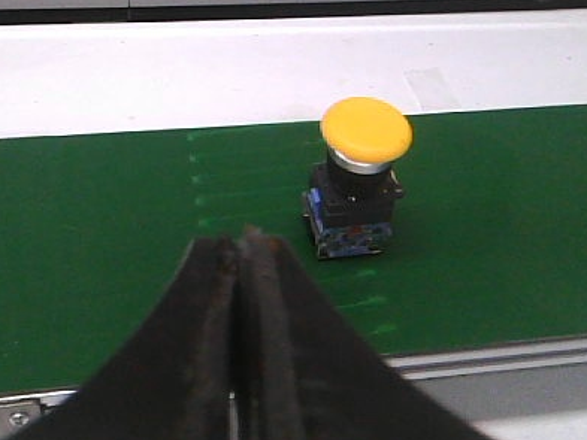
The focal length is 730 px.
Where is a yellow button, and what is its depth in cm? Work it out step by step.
Location: (365, 129)
Edge pixels: (321, 130), (411, 130)
Size in pixels = 411 - 321 = 90 px
Physical size ≈ 3.8 cm
Distance = focal length · physical size / size in pixels = 730 · 3.8 / 90 = 30.8 cm
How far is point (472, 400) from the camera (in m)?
0.37
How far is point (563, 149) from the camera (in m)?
0.41
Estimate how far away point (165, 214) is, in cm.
36.3
